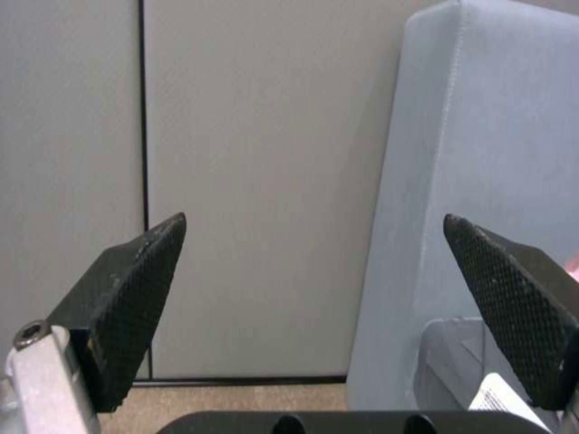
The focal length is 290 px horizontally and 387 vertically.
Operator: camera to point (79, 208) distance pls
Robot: 49.4 cm
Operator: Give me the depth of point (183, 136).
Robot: 48.3 cm
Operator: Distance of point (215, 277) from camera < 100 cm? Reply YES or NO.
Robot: YES
